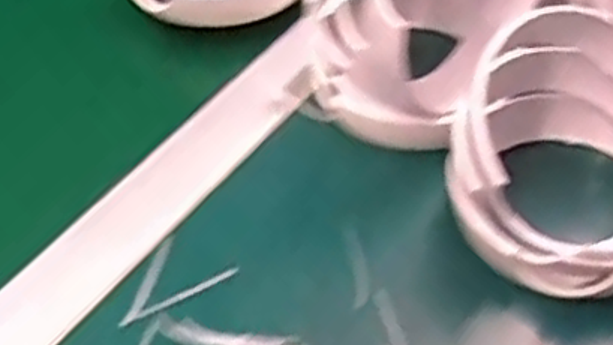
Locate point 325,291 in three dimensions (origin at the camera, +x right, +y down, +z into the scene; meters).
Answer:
(0.009, 0.054, 0.444)

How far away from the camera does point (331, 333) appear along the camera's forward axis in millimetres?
428

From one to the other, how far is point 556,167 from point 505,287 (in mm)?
104

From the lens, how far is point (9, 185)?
71.8cm

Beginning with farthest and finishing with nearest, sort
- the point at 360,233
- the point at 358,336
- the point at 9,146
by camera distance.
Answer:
the point at 9,146 > the point at 360,233 > the point at 358,336

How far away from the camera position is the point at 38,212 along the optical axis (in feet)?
2.36

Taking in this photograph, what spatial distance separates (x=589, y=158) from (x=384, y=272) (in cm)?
14.1

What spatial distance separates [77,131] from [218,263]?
0.28 meters

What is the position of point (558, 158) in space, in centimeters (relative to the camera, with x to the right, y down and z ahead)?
(13.8, -0.7, 51.9)

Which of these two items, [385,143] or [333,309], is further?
[385,143]

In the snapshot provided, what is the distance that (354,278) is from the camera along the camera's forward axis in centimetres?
44.7

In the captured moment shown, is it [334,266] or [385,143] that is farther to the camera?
[385,143]

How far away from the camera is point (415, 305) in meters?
0.44

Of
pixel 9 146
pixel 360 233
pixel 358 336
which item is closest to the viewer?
pixel 358 336

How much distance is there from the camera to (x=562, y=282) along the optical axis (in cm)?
42.8

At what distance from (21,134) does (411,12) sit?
1.000 ft

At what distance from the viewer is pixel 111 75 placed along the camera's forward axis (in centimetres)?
68.8

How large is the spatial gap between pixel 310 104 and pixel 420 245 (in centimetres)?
11.5

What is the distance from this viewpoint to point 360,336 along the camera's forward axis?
0.42 m

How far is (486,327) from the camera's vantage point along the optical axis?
0.44m

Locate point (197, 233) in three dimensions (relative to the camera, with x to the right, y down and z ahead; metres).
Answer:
(-0.052, 0.029, 0.474)

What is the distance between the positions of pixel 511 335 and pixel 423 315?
0.135ft
